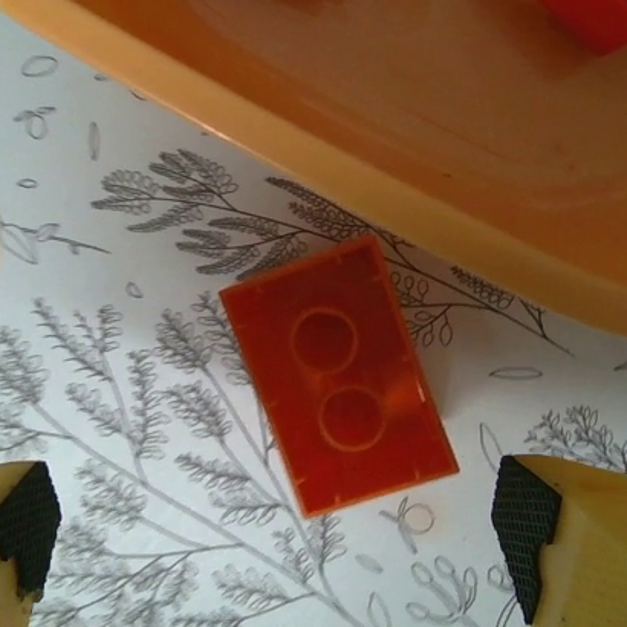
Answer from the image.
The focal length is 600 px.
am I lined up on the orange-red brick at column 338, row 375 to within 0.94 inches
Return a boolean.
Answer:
True
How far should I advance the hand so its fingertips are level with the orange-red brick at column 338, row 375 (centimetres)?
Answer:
Looks like 2.5 centimetres.
